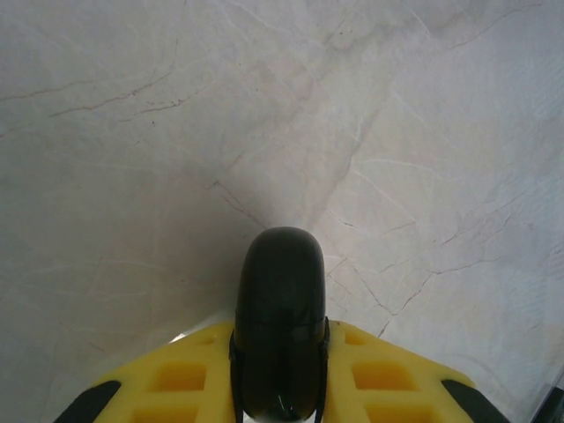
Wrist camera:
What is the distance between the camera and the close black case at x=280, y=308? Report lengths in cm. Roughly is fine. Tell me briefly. 7 centimetres or so.
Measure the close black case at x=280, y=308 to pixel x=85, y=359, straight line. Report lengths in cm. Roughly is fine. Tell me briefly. Around 5 centimetres, point to point.
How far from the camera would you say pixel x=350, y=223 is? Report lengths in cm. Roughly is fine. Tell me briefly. Maybe 14 centimetres.
